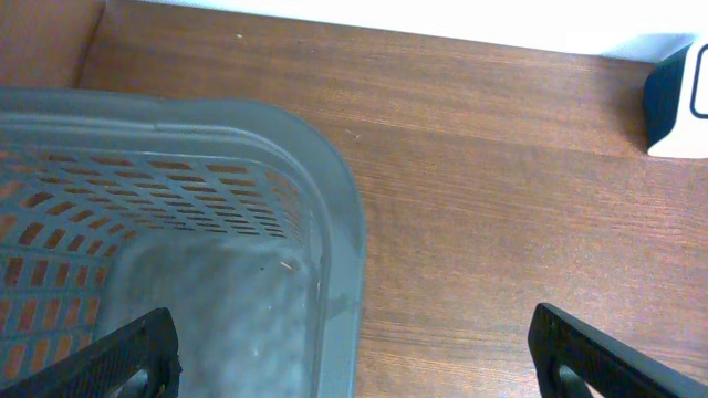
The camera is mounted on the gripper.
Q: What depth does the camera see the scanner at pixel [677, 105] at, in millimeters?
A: 419
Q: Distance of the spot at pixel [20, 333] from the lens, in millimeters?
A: 302
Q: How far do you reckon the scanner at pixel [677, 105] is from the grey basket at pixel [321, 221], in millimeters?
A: 483
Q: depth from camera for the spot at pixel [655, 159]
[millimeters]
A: 473
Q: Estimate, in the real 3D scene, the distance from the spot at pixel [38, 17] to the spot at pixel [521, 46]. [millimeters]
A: 628
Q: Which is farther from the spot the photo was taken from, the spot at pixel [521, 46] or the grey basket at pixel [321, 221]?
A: spot at pixel [521, 46]
